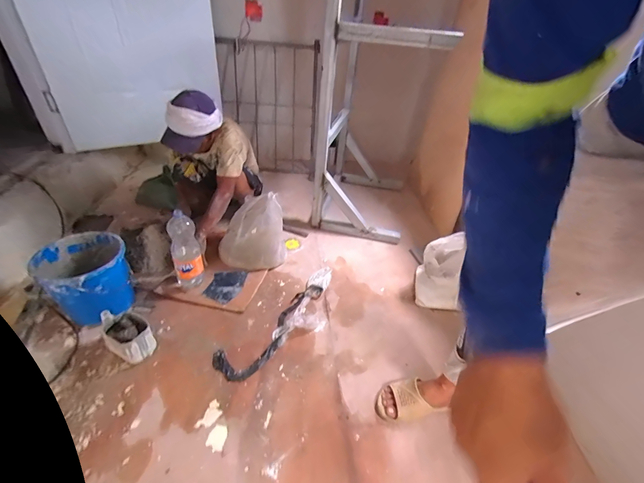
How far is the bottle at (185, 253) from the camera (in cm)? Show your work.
Edge pixels: (178, 209), (192, 287)
True size ≈ 30.6 cm
Apparent size = sqrt((192 - 178)^2 + (287 - 209)^2) = 79 px
Focal length ≈ 290 px
Distance = focal length * true size / apparent size = 290 * 30.6 / 79 = 112.3 cm
